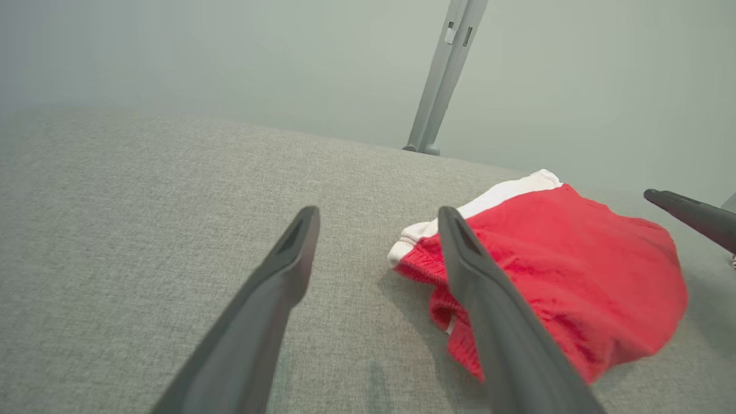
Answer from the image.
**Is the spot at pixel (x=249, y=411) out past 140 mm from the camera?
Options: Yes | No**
No

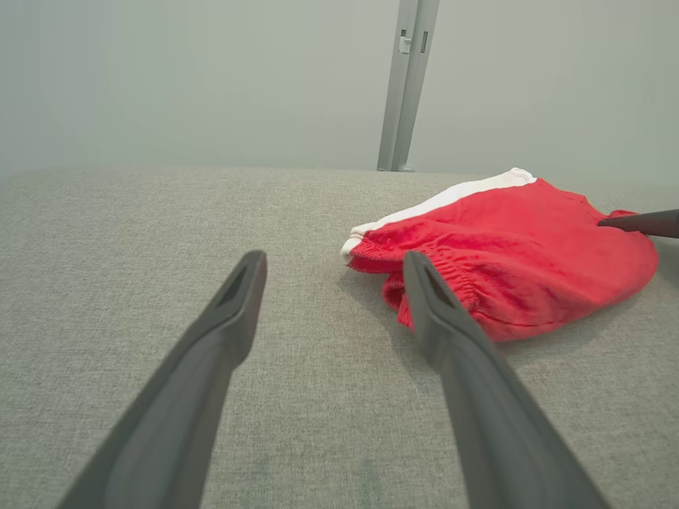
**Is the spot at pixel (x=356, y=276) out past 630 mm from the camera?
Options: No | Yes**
No

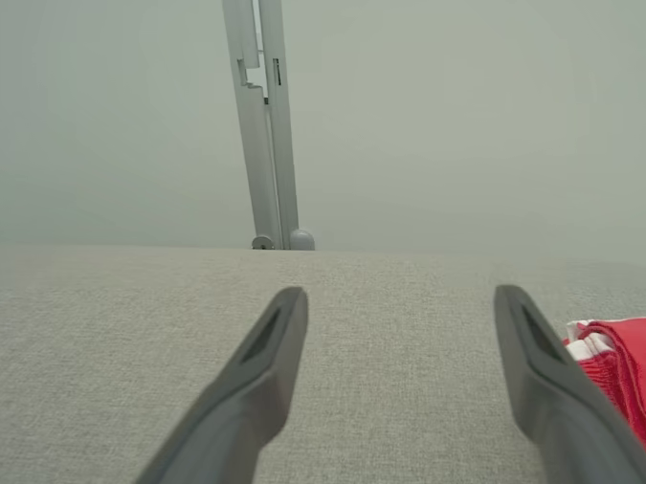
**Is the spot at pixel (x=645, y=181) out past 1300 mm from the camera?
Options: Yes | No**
No

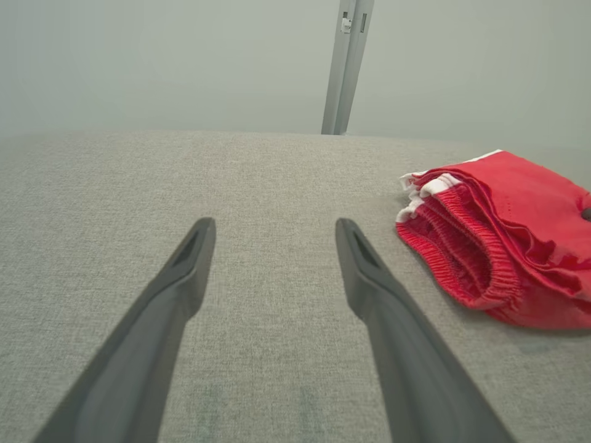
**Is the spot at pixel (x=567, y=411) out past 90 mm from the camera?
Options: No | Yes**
Yes

